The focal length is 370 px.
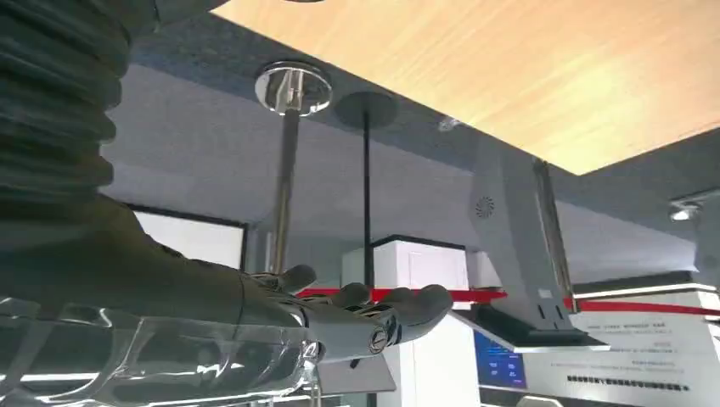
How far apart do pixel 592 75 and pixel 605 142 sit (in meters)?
0.175

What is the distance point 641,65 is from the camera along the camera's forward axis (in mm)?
375

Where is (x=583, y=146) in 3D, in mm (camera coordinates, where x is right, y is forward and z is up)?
(327, 534, 88)

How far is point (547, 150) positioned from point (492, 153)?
0.997 meters

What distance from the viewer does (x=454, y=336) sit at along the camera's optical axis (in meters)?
3.639

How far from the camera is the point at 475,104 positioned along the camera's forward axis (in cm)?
43.8

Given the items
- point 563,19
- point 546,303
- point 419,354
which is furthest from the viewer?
point 419,354

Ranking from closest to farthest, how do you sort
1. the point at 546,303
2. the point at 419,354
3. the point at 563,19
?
the point at 563,19 < the point at 546,303 < the point at 419,354

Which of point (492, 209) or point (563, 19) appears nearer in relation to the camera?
point (563, 19)

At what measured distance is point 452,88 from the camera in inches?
16.02

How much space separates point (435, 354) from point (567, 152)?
328.3 cm

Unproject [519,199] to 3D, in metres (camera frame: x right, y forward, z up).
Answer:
(0.615, 1.421, 0.026)

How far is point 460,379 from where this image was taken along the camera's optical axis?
3557 mm

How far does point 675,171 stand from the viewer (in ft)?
7.791

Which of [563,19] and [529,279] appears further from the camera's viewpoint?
[529,279]

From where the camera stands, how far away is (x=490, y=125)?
482 mm

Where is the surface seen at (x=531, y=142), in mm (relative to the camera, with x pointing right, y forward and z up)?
(246, 526, 92)

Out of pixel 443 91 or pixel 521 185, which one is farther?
pixel 521 185

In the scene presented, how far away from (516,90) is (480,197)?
1.142 m

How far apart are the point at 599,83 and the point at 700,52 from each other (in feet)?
0.276

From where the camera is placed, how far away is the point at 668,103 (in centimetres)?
43.6

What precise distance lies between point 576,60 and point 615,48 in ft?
0.107

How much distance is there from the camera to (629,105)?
0.441 meters
